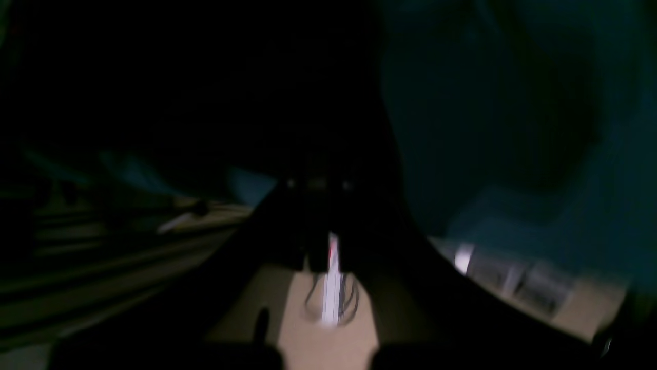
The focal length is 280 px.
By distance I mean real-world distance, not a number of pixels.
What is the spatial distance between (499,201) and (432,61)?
0.298 feet

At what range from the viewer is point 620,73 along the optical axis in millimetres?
137

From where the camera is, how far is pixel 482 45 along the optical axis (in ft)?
0.517

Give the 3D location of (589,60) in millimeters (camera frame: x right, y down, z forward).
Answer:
(133, -63, 141)

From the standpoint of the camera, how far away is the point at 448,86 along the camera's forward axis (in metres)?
0.166

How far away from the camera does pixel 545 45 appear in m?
0.147

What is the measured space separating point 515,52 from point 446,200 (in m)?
0.089

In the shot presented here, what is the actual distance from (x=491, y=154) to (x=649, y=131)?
0.069 meters

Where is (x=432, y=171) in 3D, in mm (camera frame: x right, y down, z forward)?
(62, -8, 168)

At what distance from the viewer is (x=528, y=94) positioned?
0.503ft

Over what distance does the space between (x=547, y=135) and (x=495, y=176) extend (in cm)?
3.3

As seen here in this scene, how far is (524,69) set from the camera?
0.153m

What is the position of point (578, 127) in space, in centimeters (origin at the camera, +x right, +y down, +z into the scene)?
(13.2, -3.0, 14.7)

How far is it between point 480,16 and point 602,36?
0.192 feet

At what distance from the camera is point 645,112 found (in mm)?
134

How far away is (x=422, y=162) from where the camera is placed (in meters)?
0.169

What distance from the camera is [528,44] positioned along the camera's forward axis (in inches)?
5.91

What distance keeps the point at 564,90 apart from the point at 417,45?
0.270ft
